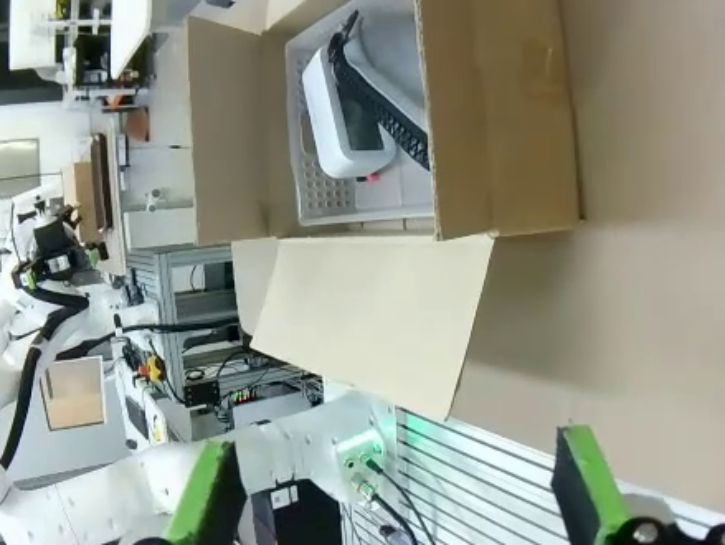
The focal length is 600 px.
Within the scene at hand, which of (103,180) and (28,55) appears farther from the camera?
(28,55)

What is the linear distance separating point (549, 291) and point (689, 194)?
0.154 m

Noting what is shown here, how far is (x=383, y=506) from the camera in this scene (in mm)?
945

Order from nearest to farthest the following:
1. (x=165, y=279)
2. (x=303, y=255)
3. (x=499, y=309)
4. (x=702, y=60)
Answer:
(x=702, y=60) < (x=499, y=309) < (x=303, y=255) < (x=165, y=279)

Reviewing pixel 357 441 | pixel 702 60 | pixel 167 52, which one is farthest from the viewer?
pixel 167 52

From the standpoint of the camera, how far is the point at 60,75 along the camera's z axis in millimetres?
4766

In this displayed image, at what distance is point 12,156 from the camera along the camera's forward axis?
5.028m

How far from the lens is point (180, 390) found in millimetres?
2207

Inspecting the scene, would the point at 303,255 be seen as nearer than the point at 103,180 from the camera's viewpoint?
Yes

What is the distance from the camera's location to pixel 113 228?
233.5cm

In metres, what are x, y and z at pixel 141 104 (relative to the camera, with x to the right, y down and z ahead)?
(-2.010, -1.524, 5.042)

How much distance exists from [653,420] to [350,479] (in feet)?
2.075

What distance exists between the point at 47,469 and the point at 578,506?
613.8 cm

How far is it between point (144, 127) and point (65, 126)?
45.09 inches

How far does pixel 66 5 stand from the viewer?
14.889 feet

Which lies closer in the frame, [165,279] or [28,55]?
[165,279]

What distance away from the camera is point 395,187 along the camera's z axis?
0.645 m

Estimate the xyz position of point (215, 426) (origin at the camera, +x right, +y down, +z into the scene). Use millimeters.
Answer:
(-642, 671, 2497)

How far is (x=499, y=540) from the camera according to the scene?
77.3 centimetres

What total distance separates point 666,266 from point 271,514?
211.0 centimetres

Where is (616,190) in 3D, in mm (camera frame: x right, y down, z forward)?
(189, -61, 415)

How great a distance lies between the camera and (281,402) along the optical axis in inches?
102.84

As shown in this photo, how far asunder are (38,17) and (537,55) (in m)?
5.374
